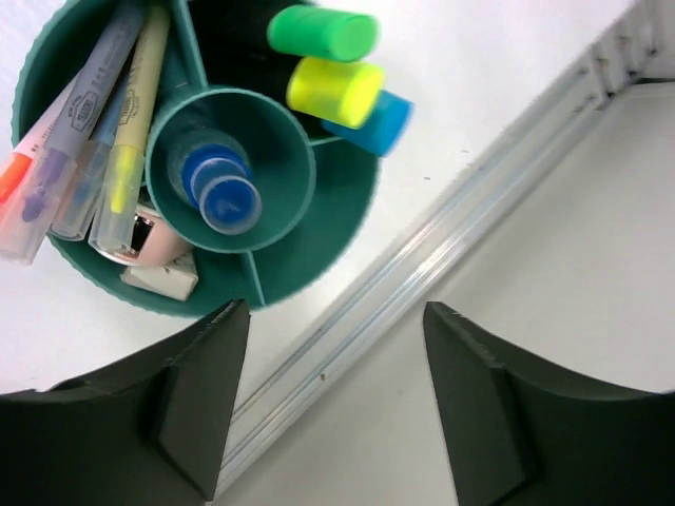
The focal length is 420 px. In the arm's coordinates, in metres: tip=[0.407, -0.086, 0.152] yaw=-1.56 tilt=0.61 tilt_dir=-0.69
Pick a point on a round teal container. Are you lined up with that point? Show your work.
Round teal container: pixel (310, 227)
Spot straight below the gripper: (243, 201)
Error right in the picture ≈ 0.022 m
Error up in the picture ≈ 0.002 m
Picture right, in the arm's axes = (cos(yaw), sin(yaw)) = (cos(-1.56), sin(-1.56)) = (0.011, -1.000)
Picture up, in the arm's axes = (-sin(yaw), cos(yaw)) = (1.000, 0.011)
Move = error right × picture right + error up × picture up = 0.022 × (0.011, -1.000) + 0.002 × (1.000, 0.011) = (0.002, -0.022) m
New position = tip + move = (0.407, -0.086) + (0.002, -0.022) = (0.409, -0.108) m
Length of the move = √(0.002² + (-0.022)²) = 0.022 m
Lined up (within 0.02 m)? 0.022 ≥ 0.02, so no
